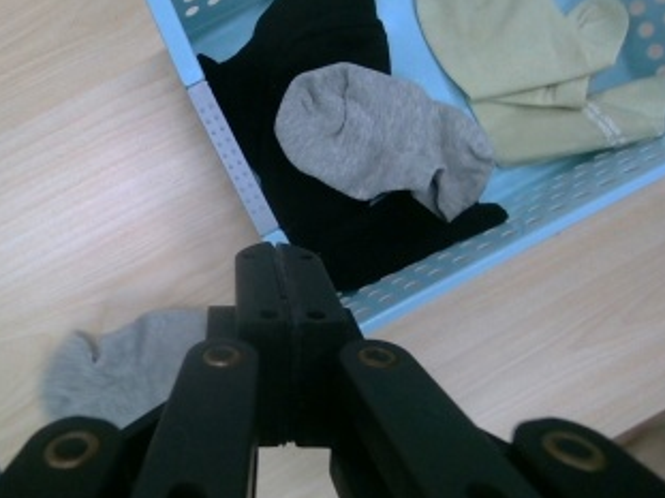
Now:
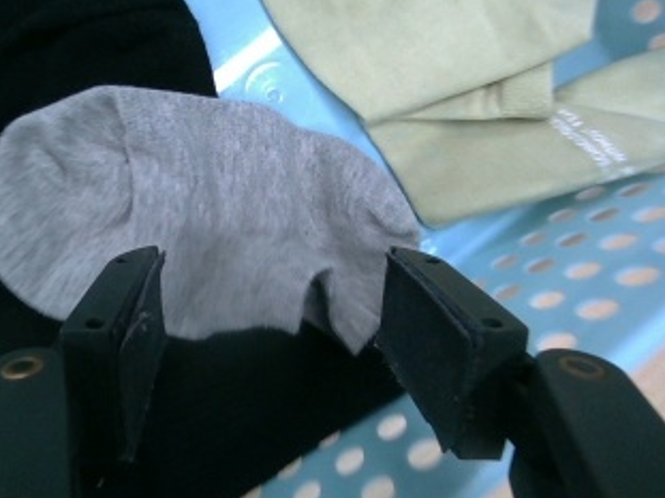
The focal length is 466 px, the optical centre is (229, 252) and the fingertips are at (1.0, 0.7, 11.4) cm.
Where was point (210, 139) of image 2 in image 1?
[386, 98]
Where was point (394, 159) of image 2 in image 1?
[484, 124]
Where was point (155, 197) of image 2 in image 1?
[358, 122]
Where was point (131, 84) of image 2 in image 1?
[355, 63]
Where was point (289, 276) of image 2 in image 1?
[423, 170]
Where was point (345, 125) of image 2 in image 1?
[458, 101]
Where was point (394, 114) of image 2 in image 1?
[489, 97]
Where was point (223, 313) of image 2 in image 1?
[382, 187]
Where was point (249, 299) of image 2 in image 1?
[397, 182]
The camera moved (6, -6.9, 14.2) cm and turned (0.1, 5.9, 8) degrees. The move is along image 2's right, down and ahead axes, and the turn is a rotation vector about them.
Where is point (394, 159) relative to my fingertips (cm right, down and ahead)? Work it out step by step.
Match in image 1: (484, 124)
Lens distortion: small
Without the rotation = (484, 124) rotated by (-0.1, -5.9, -8) degrees = (406, 101)
Disparity in y = 101 - 159 = -58 px
Pixels from centre = 101 - 252 = -151 px
Depth = (focal length × move down - pixels from centre × move ahead) / disparity = (466 × (-6.9) - (-151) × 14.2) / (-58) = (-3215.4 - (-2144.2)) / (-58) = -1071.2 / (-58) = 18.5 cm
Right of the camera = (x - centre x) × depth / focal length = (394 - 229) × 18.5 / 466 = 6.6 cm
Down from the camera = (y - centre y) × depth / focal length = (159 - 252) × 18.5 / 466 = -3.7 cm
Offset = (right, down, depth) - fingertips = (6.6, -3.7, 18.5) - (1.0, 0.7, 11.4) = (5.6, -4.4, 7.1) cm
Between the fingers? no
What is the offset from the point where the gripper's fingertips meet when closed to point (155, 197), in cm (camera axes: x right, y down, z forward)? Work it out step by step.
Match in image 1: (358, 122)
Lens distortion: small
Without the rotation = (358, 122) rotated by (-0.1, -5.9, -8) degrees = (289, 113)
Disparity in x = 289 - 155 = 134 px
Pixels from centre = 289 - 229 = 60 px
Depth = (focal length × move right - pixels from centre × move ahead) / disparity = (466 × 6 - 60 × 14.2) / 134 = (2796 - 852) / 134 = 1944 / 134 = 14.5 cm
Right of the camera = (x - centre x) × depth / focal length = (155 - 229) × 14.5 / 466 = -2.3 cm
Down from the camera = (y - centre y) × depth / focal length = (197 - 252) × 14.5 / 466 = -1.7 cm
Offset = (right, down, depth) - fingertips = (-2.3, -1.7, 14.5) - (1.0, 0.7, 11.4) = (-3.3, -2.4, 3.1) cm
Between the fingers? no
